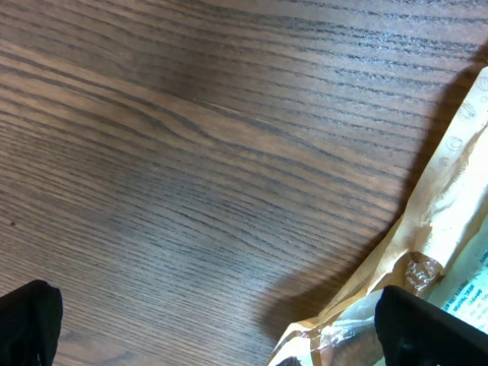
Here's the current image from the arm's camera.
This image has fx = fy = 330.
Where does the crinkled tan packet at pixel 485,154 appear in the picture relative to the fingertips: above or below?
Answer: above
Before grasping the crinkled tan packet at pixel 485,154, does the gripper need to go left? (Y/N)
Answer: N
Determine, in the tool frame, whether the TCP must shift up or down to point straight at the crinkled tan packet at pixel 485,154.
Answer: up
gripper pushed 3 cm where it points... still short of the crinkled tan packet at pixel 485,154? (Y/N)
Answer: Y
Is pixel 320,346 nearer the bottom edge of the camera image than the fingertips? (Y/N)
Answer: Y
